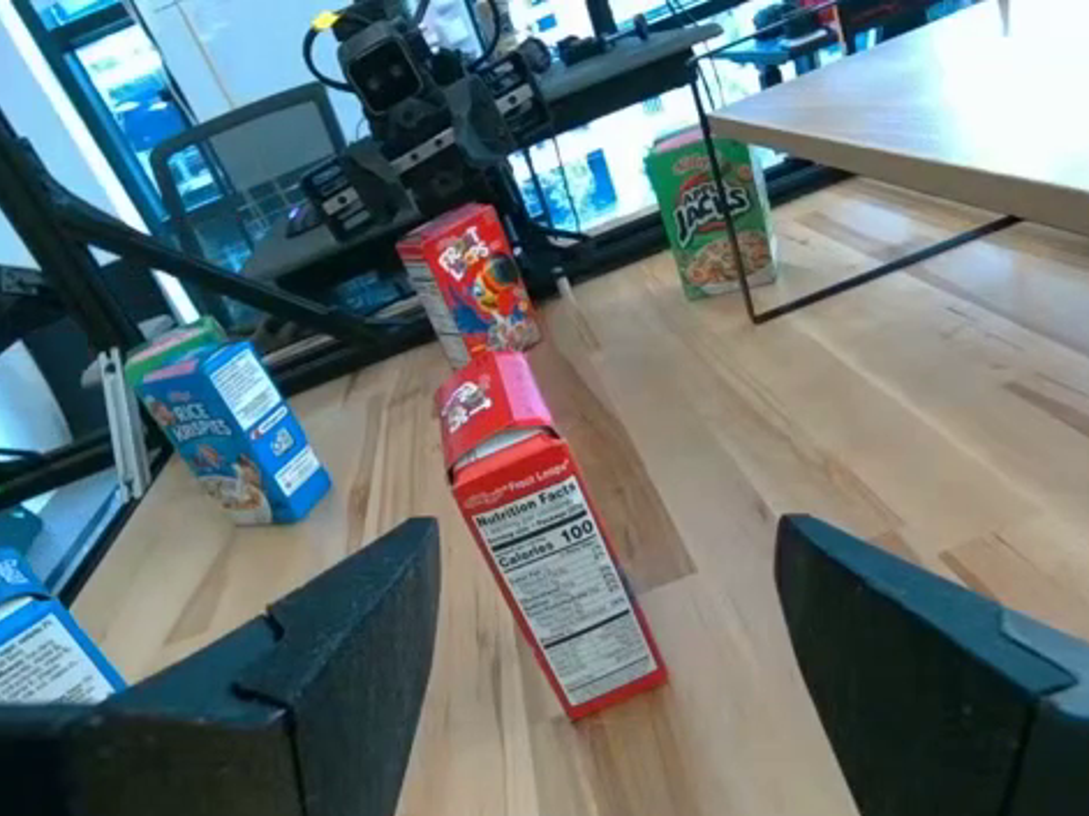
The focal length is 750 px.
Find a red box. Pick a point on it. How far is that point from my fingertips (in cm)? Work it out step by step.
Where the fingertips would meet: at (619, 545), depth: about 10.9 cm
Red box: at (463, 269), depth: about 58.8 cm
Ahead = object depth - fingertip depth = 58.8 - 10.9 = 47.9 cm
Right of the fingertips: about -7.6 cm
Down from the fingertips: about -13.5 cm
Straight-line distance = sqrt(ahead^2 + right^2 + down^2) = sqrt(47.9^2 + (-7.6)^2 + (-13.5)^2) = 50.3 cm
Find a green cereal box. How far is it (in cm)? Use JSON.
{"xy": [678, 165], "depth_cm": 54.8}
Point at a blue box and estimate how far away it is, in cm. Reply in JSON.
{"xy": [5, 643], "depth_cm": 25.1}
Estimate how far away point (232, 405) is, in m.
0.470
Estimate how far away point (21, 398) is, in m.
3.335
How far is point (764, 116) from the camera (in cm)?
40.3
